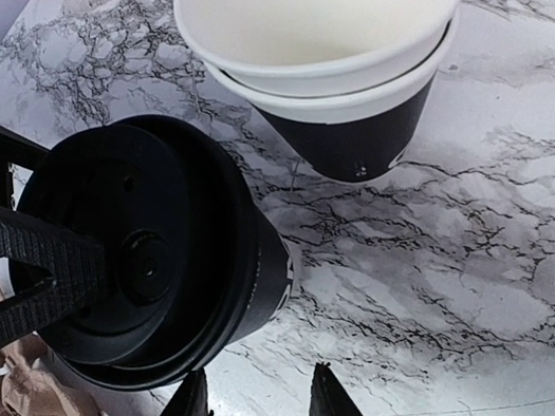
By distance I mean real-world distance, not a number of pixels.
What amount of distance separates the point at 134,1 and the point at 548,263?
404mm

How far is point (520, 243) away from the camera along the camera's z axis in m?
0.17

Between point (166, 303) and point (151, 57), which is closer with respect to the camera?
point (166, 303)

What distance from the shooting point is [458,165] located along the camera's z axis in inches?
7.31

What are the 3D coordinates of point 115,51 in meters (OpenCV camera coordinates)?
(-0.149, -0.146, 0.294)

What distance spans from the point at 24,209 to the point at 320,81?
0.11m

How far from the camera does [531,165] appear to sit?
0.566ft

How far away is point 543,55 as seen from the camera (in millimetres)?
183

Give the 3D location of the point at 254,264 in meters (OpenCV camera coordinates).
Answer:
(-0.006, 0.015, 0.095)

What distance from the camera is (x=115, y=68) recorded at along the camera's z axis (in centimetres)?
28.6

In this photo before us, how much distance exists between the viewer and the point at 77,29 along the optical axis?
1.083ft

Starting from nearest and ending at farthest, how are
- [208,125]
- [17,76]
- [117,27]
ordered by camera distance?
[208,125] → [117,27] → [17,76]

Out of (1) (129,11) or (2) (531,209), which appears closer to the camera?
(2) (531,209)

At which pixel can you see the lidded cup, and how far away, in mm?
[159, 258], 89 mm

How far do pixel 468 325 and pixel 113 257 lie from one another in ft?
0.55

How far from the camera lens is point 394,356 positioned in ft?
0.56

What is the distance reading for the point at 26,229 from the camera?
0.235 ft

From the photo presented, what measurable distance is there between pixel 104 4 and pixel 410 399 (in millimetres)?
445
